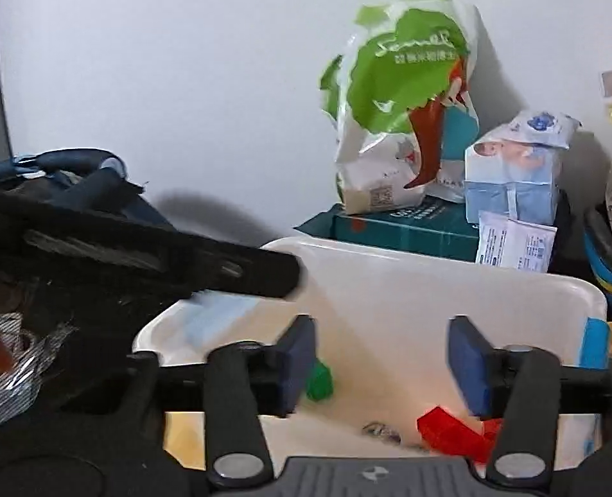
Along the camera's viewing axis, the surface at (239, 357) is 3.8 inches out.
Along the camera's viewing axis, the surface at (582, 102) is 20.1 inches out.
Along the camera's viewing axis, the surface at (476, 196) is 19.1 inches out.
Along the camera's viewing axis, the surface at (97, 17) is 45.0 inches out.
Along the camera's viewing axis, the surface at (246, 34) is 32.3 inches out.
